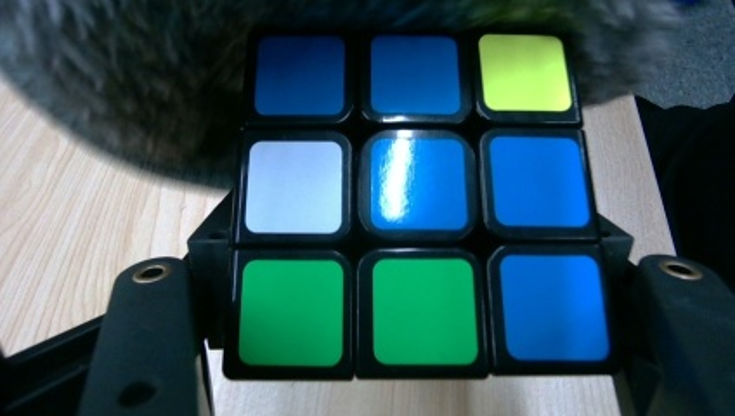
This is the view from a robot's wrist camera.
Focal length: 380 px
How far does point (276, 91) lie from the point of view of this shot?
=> About 72mm
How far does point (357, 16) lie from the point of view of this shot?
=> About 72mm
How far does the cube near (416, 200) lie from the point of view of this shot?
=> About 69mm
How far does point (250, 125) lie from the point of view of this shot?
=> About 71mm
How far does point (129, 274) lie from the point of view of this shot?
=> About 71mm
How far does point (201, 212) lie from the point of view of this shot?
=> About 204mm
